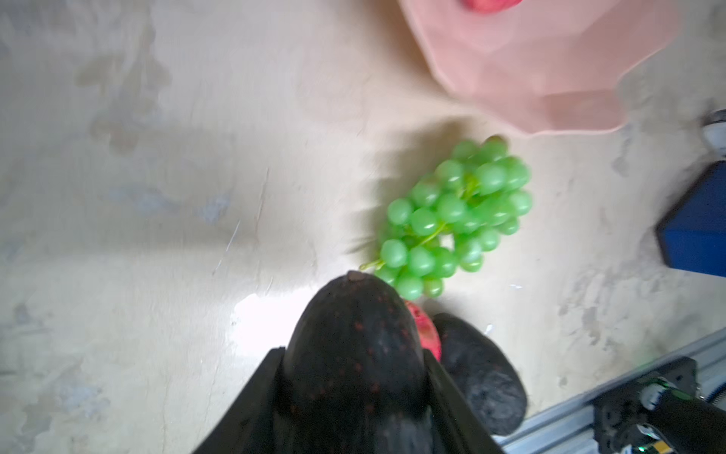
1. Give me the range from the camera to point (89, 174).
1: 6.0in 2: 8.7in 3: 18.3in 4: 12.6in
1
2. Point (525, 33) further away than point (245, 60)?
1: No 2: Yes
2
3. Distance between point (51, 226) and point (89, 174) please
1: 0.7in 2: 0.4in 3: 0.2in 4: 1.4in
4
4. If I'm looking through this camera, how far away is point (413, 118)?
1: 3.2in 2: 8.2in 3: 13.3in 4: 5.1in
2
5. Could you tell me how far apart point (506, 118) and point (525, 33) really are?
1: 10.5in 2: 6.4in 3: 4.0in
3
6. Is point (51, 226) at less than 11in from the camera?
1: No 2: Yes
2
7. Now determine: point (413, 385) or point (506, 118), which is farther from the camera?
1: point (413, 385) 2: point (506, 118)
2
